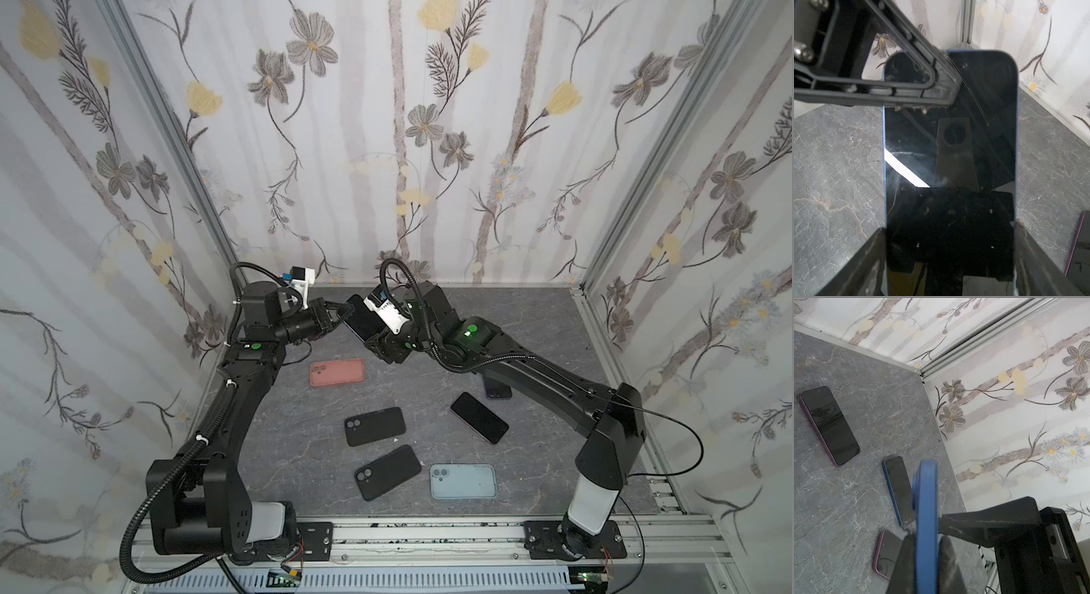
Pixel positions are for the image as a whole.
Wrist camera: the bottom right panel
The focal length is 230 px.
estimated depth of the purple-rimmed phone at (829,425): 43.7 centimetres
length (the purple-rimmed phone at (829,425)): 14.6 centimetres
